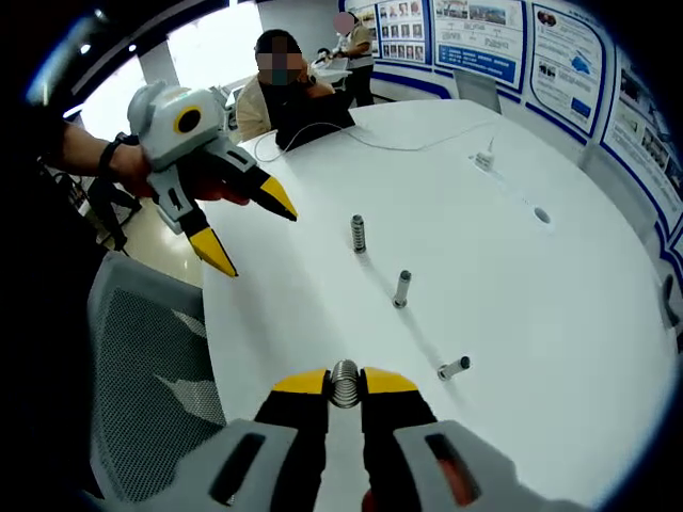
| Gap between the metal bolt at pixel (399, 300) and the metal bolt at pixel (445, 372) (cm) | 8 centimeters |
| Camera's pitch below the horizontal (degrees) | 53 deg |
